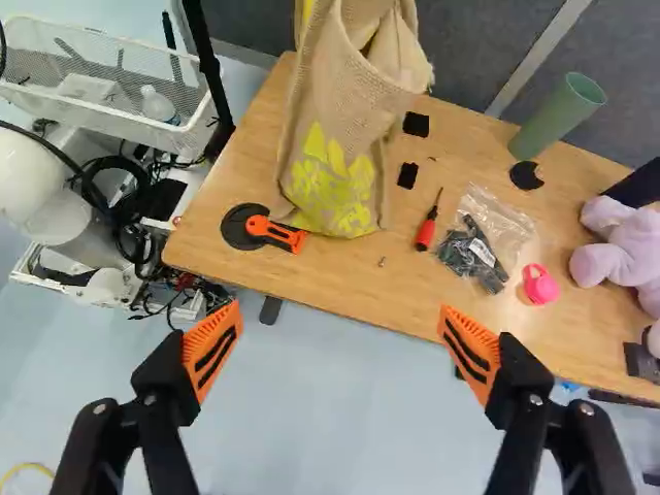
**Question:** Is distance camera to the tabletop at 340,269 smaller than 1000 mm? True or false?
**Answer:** True

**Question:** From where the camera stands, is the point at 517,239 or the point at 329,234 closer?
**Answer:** The point at 329,234

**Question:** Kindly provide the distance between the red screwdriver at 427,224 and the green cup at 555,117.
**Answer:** 355 mm

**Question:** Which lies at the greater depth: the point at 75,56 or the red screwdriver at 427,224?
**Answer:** The point at 75,56

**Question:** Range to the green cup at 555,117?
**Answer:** 492 mm

